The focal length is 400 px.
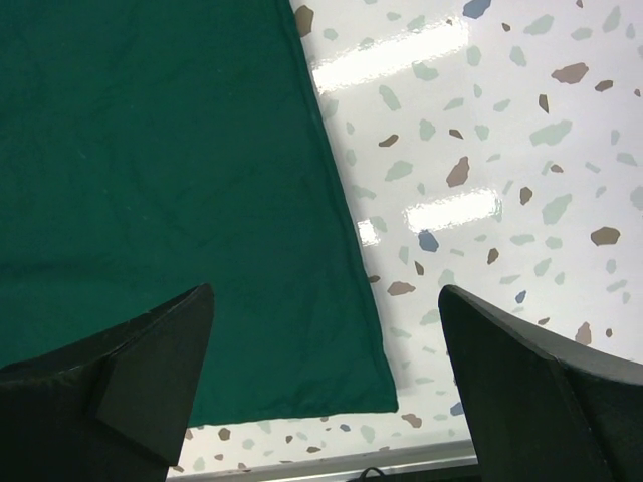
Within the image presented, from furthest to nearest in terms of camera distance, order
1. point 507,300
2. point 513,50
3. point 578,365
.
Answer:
point 507,300, point 513,50, point 578,365

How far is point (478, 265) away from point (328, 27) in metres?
0.20

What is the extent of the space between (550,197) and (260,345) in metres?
0.25

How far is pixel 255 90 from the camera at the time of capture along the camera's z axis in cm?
27.1

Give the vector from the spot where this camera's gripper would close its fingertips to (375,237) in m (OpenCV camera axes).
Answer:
(0.036, -0.025, 0.148)

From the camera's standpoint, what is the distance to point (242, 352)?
0.34 m

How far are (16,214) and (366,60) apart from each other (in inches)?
12.06

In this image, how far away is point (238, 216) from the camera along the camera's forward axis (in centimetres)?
30.1

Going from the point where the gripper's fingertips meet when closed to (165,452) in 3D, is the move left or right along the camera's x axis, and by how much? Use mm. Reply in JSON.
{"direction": "left", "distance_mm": 43}

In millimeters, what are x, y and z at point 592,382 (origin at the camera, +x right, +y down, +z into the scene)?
(43, 22, 63)

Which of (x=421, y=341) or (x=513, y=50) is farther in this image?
(x=421, y=341)

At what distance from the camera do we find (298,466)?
1.255 ft

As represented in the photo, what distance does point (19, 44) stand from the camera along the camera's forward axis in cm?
28.0

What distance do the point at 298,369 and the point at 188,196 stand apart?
16.9 cm

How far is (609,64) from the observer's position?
244mm

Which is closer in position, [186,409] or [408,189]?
[186,409]

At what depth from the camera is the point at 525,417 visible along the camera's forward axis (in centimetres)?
8.5

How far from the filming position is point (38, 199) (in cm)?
31.7

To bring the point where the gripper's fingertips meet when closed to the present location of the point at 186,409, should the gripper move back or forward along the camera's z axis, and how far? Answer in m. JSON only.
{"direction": "back", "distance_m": 0.027}

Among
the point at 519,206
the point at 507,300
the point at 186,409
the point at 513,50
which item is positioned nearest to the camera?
the point at 186,409

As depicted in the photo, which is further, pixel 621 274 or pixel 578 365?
pixel 621 274

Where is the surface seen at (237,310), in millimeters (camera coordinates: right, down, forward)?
(-76, 53, 327)

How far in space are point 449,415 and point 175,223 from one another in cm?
28.2

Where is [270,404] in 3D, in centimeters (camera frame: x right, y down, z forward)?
(-5.3, 14.1, 35.3)

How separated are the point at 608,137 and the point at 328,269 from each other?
21.1cm

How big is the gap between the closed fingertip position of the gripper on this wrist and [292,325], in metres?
0.18

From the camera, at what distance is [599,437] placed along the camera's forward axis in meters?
0.06
